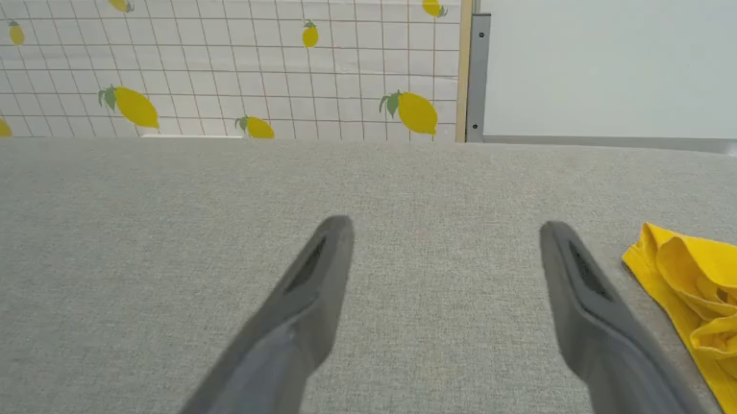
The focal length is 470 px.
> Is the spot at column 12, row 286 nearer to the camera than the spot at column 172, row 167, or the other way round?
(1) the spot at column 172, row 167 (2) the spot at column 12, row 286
2
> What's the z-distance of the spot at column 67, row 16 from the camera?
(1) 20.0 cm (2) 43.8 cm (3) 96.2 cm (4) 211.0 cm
3
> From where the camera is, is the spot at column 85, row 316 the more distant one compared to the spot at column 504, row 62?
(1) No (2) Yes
1
